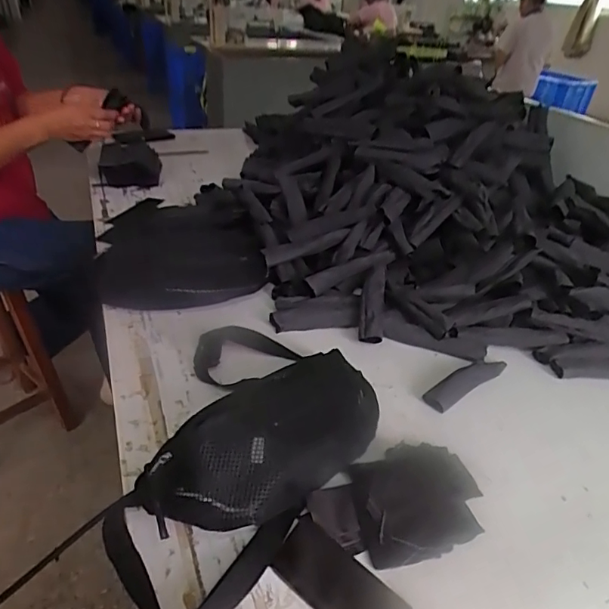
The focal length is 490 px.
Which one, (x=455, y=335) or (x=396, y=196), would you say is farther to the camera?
(x=396, y=196)

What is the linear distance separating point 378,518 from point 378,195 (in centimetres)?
52.5

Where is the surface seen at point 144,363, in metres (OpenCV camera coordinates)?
(-0.215, 0.080, 0.664)

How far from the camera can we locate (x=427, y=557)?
439 mm

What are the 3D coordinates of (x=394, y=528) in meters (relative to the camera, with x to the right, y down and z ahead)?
(0.082, 0.206, 0.454)

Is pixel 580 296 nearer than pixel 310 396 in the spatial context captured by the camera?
No

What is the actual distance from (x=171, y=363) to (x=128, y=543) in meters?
0.258

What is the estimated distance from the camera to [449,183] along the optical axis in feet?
2.750

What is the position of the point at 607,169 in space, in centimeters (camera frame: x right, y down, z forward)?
(67.8, -30.2, 110.7)

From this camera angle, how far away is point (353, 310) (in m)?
0.740

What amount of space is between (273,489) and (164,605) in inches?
4.88

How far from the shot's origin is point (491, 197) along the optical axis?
87.9 centimetres

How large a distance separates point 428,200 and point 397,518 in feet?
1.779

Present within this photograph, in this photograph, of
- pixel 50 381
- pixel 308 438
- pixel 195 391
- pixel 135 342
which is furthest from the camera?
pixel 50 381

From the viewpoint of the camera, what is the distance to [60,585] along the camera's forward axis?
45.13 inches

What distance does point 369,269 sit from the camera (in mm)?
809

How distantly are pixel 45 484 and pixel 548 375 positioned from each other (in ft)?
4.376

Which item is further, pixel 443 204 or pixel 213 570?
pixel 443 204

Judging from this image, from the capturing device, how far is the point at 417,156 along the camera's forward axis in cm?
83.9

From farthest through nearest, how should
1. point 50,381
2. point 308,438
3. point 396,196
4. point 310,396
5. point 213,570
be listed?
point 50,381
point 396,196
point 310,396
point 308,438
point 213,570

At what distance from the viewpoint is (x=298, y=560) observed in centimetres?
43.5

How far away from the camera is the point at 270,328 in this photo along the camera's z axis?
73.0 centimetres

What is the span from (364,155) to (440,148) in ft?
0.424
